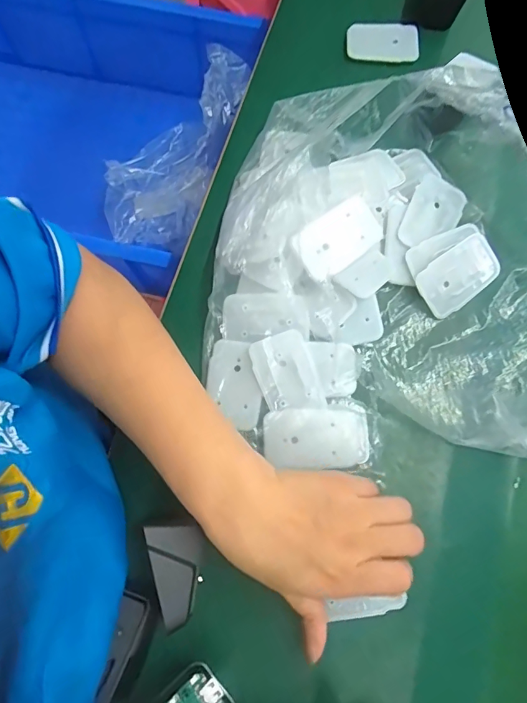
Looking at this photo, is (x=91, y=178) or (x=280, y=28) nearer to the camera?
(x=280, y=28)

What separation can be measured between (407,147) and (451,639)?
401 millimetres

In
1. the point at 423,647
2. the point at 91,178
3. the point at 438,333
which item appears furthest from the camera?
the point at 91,178

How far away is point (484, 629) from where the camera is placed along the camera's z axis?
289mm

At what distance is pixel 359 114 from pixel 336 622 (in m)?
0.375

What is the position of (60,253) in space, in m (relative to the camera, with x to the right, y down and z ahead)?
(-0.117, -0.056, 0.241)

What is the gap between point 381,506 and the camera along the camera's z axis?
265 millimetres

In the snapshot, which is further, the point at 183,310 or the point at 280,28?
the point at 280,28

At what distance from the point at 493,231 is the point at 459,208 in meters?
0.038

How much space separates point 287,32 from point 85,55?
43.8 cm

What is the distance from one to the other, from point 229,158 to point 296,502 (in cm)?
30.4

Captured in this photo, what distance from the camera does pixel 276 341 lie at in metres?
0.325

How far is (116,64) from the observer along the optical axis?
680 millimetres

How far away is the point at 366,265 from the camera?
334 millimetres

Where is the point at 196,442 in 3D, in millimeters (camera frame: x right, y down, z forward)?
(-41, 56, 258)

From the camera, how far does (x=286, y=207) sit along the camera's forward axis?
0.337 m

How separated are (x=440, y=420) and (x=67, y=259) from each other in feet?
0.917

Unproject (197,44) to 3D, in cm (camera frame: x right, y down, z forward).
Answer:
(-9.6, -44.7, 61.2)

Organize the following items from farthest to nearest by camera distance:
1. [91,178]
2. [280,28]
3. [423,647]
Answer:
[91,178], [280,28], [423,647]

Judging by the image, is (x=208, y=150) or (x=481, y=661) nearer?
(x=481, y=661)

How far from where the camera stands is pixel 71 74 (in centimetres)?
71.6

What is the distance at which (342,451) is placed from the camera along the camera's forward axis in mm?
312

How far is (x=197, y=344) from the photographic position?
34.0cm
